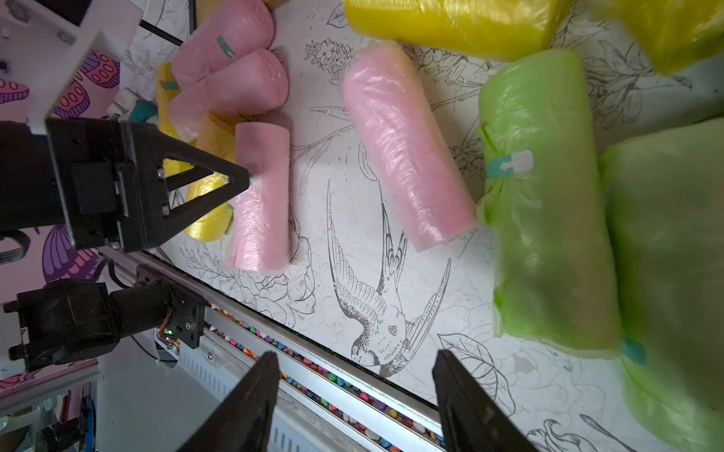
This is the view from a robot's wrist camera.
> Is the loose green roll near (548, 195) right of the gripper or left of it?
Right
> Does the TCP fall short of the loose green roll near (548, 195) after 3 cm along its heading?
Yes
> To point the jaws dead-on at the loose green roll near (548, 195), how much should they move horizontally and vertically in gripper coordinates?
Right: 9.6 cm; up: 4.2 cm
